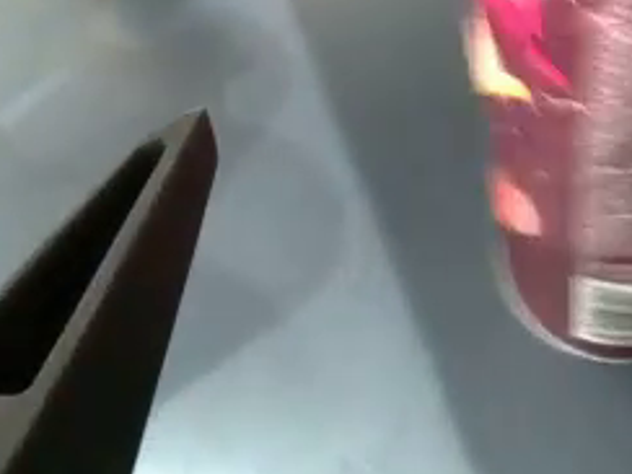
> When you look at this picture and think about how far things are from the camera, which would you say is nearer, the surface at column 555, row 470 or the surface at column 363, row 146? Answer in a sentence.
The surface at column 555, row 470 is nearer the lens.
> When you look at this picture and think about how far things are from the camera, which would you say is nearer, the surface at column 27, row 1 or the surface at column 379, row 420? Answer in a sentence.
The surface at column 379, row 420 is nearer the lens.
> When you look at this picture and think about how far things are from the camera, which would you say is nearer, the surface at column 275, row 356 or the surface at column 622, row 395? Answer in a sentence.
The surface at column 622, row 395 is nearer the lens.
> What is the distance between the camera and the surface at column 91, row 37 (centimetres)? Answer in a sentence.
Its depth is about 33.2 cm.
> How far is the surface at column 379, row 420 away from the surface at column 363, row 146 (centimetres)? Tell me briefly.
9.2 cm
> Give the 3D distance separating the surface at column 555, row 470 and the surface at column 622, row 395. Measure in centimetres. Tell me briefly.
Approximately 2.6 cm.
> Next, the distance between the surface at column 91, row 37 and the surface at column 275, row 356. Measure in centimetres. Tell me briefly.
Roughly 15.1 cm in a straight line.
